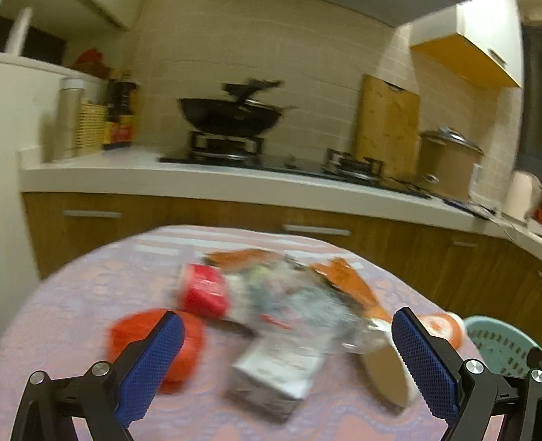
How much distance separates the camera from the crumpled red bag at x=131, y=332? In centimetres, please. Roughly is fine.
17
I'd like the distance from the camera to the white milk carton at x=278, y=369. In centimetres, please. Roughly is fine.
17
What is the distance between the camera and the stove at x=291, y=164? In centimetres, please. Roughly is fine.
62
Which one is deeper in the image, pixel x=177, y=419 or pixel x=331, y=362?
pixel x=331, y=362
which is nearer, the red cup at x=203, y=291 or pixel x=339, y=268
red cup at x=203, y=291
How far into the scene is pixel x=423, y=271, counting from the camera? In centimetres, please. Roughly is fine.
64
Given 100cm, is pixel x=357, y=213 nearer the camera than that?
Yes.
